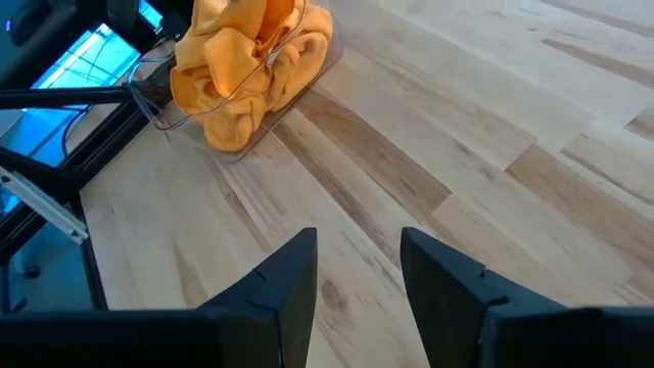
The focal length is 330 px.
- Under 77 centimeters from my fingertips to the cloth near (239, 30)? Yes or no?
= yes
